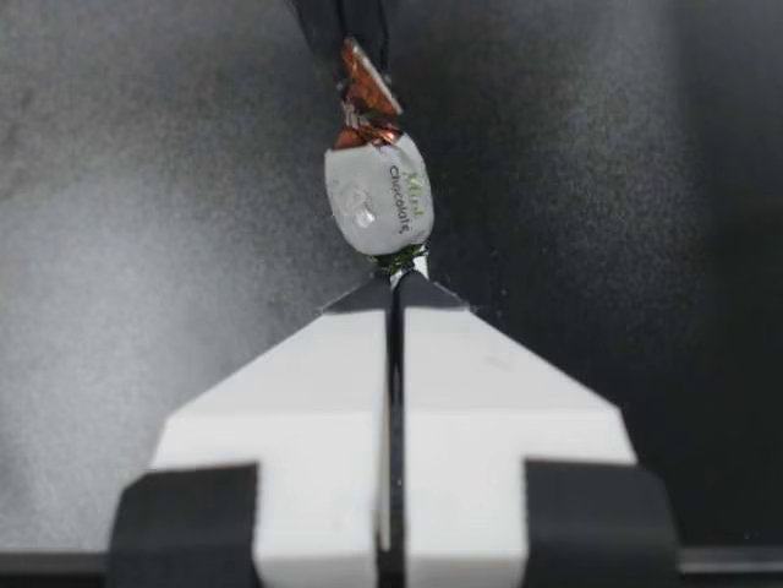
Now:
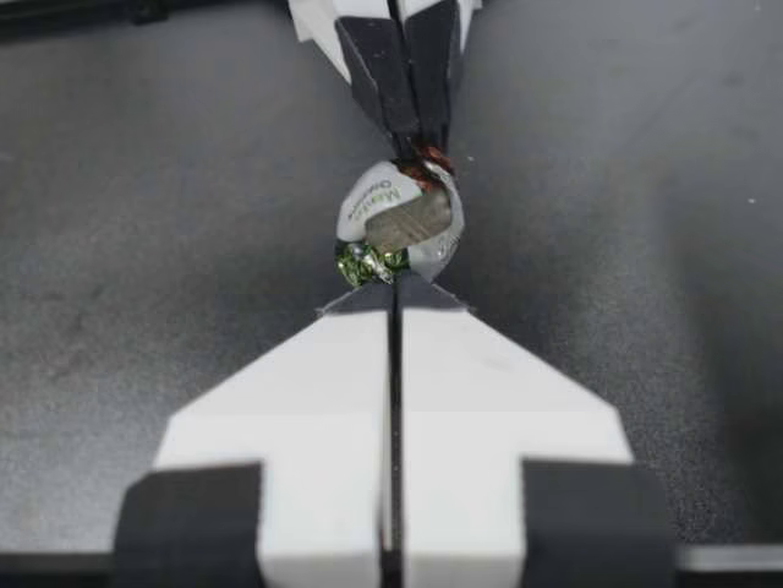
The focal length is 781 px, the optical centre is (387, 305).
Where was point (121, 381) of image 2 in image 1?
[69, 202]
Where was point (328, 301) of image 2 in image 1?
[286, 103]
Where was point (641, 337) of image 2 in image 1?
[629, 138]
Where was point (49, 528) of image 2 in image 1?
[21, 361]
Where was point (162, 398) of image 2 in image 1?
[116, 220]
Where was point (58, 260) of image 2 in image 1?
out of view
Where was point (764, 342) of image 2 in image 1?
[760, 141]
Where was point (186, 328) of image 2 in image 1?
[132, 139]
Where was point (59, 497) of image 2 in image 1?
[25, 330]
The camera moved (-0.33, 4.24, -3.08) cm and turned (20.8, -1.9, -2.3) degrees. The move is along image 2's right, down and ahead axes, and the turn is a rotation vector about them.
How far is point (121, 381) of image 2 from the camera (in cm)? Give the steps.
Same point in image 1: (69, 202)
Lens distortion: small
Corrected for the turn = (69, 202) rotated by (-20.8, 1.9, 2.3) degrees = (93, 476)
Shift in y = 476 - 381 = 95 px
Pixels from centre = 476 - 305 = 171 px
Depth = (focal length * move down - pixels from centre * move ahead) / shift = (781 * 4.24 - 171 * (-3.08)) / 95 = (3311.44 - (-526.68)) / 95 = 3838.12 / 95 = 40.4 cm
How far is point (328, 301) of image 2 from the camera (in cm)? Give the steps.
Same point in image 1: (286, 103)
Lens distortion: small
Corrected for the turn = (286, 103) rotated by (-20.8, 1.9, 2.3) degrees = (317, 388)
Shift in y = 388 - 301 = 87 px
Pixels from centre = 388 - 305 = 83 px
Depth = (focal length * move down - pixels from centre * move ahead) / shift = (781 * 4.24 - 83 * (-3.08)) / 87 = (3311.44 - (-255.64)) / 87 = 3567.08 / 87 = 41.0 cm
